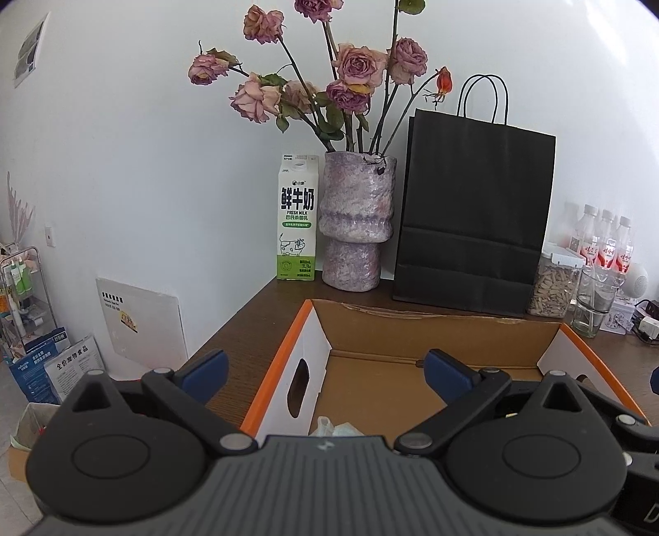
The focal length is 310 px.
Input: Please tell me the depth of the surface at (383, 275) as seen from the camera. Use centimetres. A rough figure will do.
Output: 60 centimetres
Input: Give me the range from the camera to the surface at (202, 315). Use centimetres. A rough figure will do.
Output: 82 centimetres
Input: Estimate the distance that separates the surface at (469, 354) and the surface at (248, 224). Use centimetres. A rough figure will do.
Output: 54 centimetres
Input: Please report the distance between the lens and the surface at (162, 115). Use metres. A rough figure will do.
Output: 0.64 metres
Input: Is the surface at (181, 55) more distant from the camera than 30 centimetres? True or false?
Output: True
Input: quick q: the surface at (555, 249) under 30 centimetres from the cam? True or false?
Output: False
